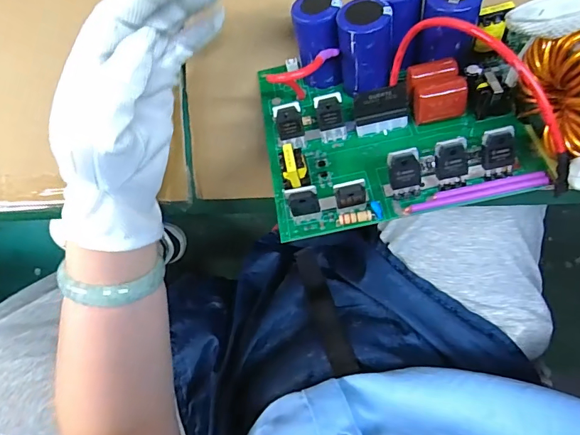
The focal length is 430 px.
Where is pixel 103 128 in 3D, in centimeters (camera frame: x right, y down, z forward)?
(-9.4, -4.5, 21.3)

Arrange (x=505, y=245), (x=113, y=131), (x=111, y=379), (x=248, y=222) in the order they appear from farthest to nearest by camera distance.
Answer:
1. (x=248, y=222)
2. (x=505, y=245)
3. (x=111, y=379)
4. (x=113, y=131)

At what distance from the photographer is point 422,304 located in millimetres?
434

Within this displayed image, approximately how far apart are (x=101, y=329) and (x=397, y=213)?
8.20 inches

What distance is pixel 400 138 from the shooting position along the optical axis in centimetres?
24.8

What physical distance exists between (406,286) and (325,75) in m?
0.249

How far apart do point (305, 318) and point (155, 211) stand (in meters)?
0.223

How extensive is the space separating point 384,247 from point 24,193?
33.7 cm

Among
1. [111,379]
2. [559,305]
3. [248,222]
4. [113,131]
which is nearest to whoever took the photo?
[113,131]

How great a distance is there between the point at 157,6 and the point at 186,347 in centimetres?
35.1

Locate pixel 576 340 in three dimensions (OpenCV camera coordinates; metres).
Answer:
(0.816, 0.350, 1.221)

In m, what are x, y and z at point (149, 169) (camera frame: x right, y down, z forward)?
(-0.088, -0.030, 0.267)

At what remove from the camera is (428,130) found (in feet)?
0.816

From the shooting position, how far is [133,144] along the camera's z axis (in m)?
0.235

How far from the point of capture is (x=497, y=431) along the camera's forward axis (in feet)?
0.894

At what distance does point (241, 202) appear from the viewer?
0.328 metres

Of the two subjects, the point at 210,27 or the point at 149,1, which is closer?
the point at 149,1

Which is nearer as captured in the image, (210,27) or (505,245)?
(210,27)

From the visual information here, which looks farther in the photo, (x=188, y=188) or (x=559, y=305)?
(x=559, y=305)

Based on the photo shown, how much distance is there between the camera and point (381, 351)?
15.33 inches

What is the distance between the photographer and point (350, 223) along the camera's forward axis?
0.735ft

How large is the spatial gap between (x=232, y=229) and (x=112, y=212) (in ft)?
2.718

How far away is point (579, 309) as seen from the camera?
1181 millimetres
